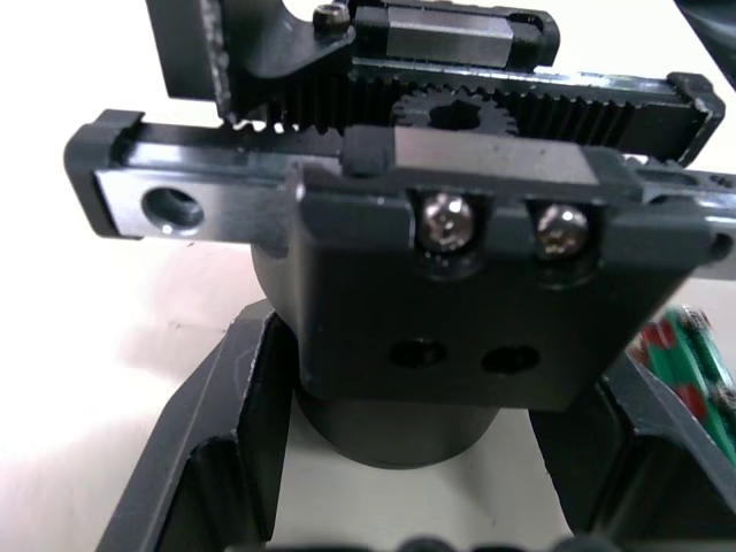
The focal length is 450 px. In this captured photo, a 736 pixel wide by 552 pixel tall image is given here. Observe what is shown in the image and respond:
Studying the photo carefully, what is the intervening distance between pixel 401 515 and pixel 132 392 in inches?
2.28

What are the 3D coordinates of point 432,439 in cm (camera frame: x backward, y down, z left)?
(-7.9, 2.9, -1.2)

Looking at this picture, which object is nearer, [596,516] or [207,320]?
[596,516]

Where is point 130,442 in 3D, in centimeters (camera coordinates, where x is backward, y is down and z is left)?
(-8.5, 3.2, 4.5)

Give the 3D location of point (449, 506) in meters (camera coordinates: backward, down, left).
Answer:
(-0.084, 0.044, -0.016)

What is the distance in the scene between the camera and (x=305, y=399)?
0.262 feet

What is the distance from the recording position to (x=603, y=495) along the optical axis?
63 mm

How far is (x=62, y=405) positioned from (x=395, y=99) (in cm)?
8.5

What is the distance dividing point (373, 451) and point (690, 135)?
71mm

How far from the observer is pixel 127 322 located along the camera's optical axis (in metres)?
0.10

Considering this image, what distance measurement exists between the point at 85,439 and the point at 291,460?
39 millimetres

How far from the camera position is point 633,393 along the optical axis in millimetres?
63

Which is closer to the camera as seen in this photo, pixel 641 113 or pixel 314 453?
pixel 641 113

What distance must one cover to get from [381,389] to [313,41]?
0.04 meters

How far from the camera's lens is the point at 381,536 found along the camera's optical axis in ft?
0.26

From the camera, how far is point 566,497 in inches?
2.73

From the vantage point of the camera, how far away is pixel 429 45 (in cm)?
6.0

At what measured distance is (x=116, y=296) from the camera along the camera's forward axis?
0.339 ft

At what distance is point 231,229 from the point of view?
5.4 centimetres

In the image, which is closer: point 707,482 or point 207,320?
point 707,482
